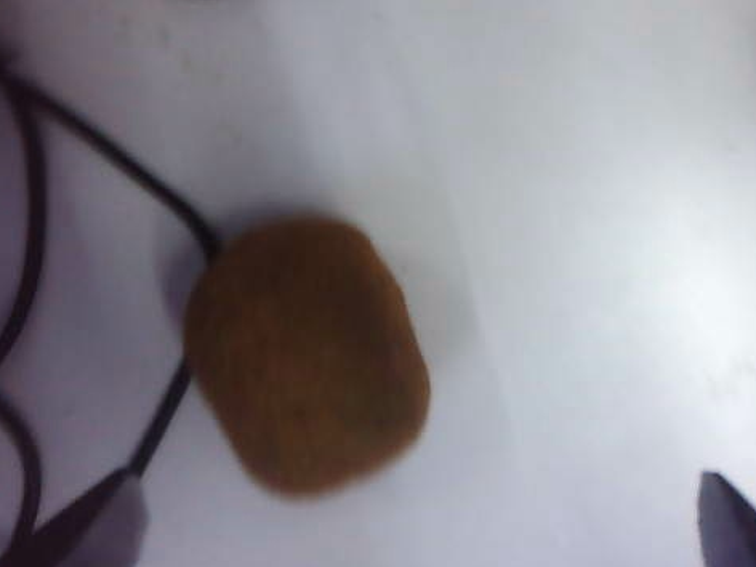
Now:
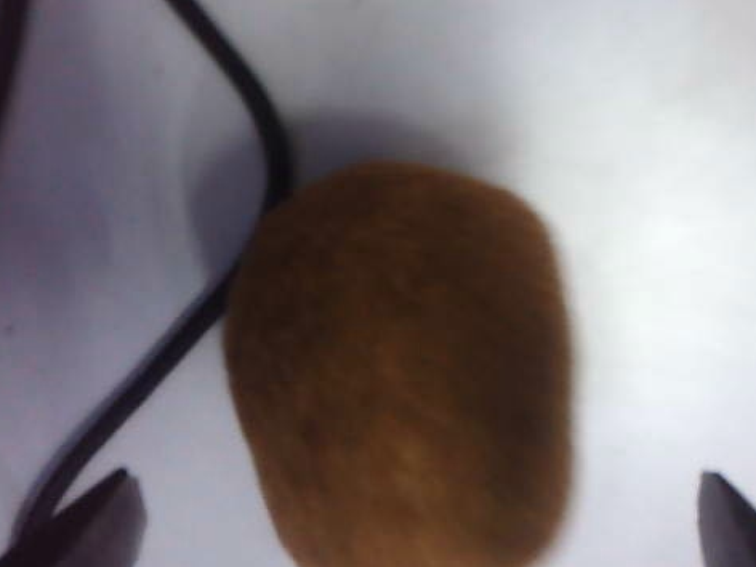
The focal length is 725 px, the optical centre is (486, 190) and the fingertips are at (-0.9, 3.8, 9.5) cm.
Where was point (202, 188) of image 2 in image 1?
[170, 284]
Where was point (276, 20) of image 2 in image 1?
[194, 164]
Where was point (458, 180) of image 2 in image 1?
[314, 224]
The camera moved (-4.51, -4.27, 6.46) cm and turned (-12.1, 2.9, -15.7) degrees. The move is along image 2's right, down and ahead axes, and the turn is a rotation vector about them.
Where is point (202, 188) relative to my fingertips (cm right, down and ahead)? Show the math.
Same point in image 1: (170, 284)
Lens distortion: small
Corrected for the turn = (170, 284) rotated by (12.1, -2.9, 15.7) degrees = (130, 35)
Parallax in y = 35 − 188 = -153 px
Pixels from centre = 35 − 190 = -155 px
Depth = (focal length × move down − pixels from centre × move ahead) / parallax = (725 × (-4.27) − (-155) × 6.46) / (-153) = (-3095.75 − (-1001.3)) / (-153) = -2094.45 / (-153) = 13.7 cm
Right of the camera = (x − centre x) × depth / focal length = (202 − 486) × 13.7 / 725 = -5.4 cm
Down from the camera = (y − centre y) × depth / focal length = (188 − 190) × 13.7 / 725 = 0.0 cm
Offset = (right, down, depth) − fingertips = (-5.4, 0.0, 13.7) − (-0.9, 3.8, 9.5) = (-4.5, -3.8, 4.2) cm
Between the fingers? no
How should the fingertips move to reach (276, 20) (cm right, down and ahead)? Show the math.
Same point in image 1: (194, 164)
Lens distortion: small
Corrected for the turn = (194, 164) rotated by (12.1, -2.9, 15.7) degrees = (178, -83)
Parallax in y = -83 − 20 = -103 px
Pixels from centre = -83 − 190 = -273 px
Depth = (focal length × move down − pixels from centre × move ahead) / parallax = (725 × (-4.27) − (-273) × 6.46) / (-103) = (-3095.75 − (-1763.58)) / (-103) = -1332.17 / (-103) = 12.9 cm
Right of the camera = (x − centre x) × depth / focal length = (276 − 486) × 12.9 / 725 = -3.7 cm
Down from the camera = (y − centre y) × depth / focal length = (20 − 190) × 12.9 / 725 = -3.0 cm
Offset = (right, down, depth) − fingertips = (-3.7, -3.0, 12.9) − (-0.9, 3.8, 9.5) = (-2.8, -6.8, 3.4) cm
Between the fingers? no
